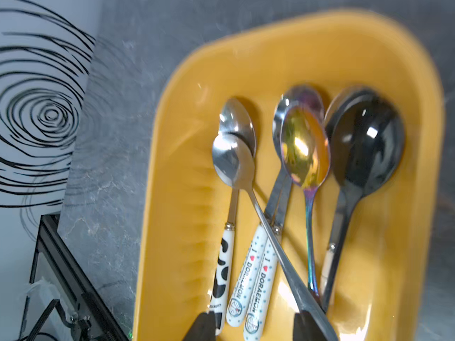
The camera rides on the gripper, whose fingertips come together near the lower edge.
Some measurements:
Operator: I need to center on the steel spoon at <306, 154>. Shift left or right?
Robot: right
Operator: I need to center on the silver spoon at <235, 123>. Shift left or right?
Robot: left
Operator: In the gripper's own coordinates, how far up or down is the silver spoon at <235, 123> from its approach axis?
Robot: up by 0.047 meters
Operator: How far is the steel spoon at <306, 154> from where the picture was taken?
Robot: 0.150 meters
